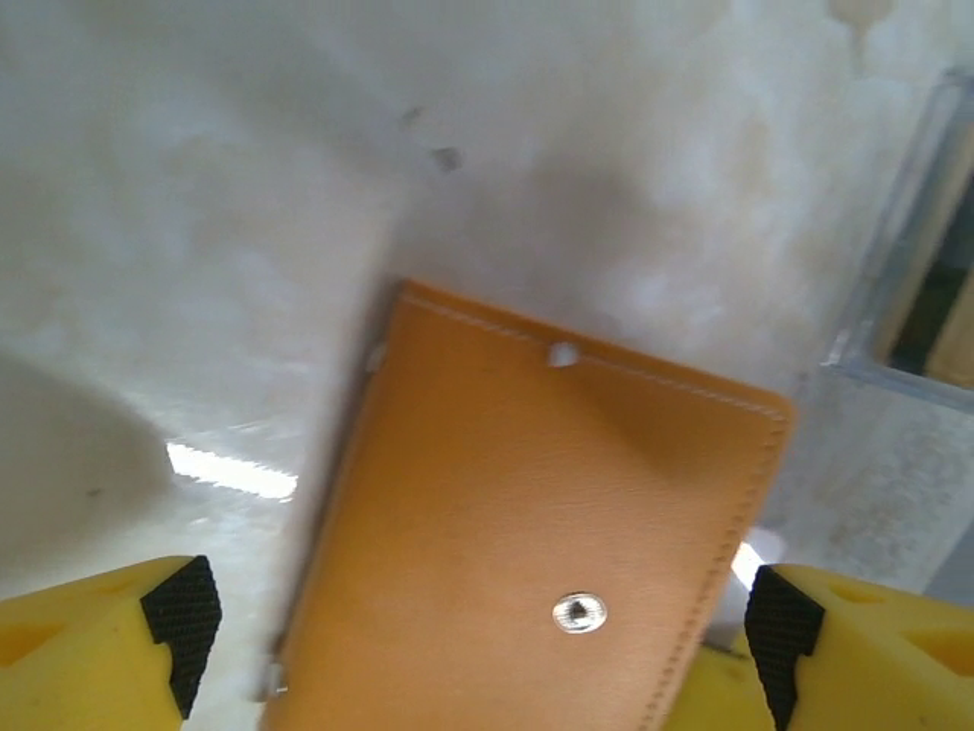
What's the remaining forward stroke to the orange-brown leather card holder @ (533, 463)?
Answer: roughly 2.3 centimetres
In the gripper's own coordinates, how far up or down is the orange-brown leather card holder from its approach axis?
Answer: up: 0.8 centimetres
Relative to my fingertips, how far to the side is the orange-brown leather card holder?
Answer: right: 0.9 centimetres
